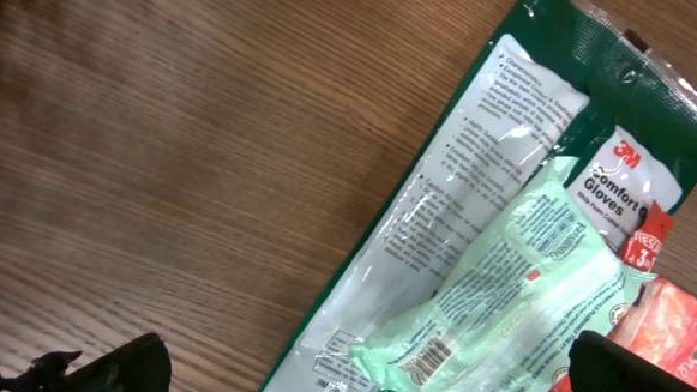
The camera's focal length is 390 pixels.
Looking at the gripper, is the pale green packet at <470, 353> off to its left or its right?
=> right
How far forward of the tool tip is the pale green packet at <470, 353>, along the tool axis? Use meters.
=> 0.051
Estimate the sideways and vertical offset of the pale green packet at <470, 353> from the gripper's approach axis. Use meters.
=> right 0.042 and down 0.051
